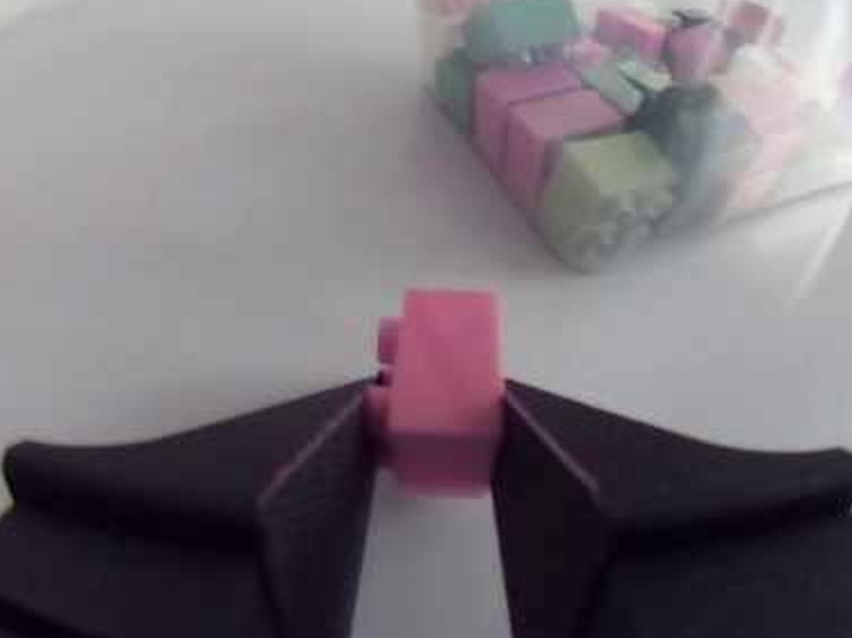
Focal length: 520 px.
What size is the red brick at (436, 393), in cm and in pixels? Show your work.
Actual size ≈ 4.1 cm
Edge pixels: (436, 290), (436, 493)
Apparent size = 493 - 290 = 203 px
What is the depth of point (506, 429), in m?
0.084
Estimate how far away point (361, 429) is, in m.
0.086
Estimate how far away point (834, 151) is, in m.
0.174
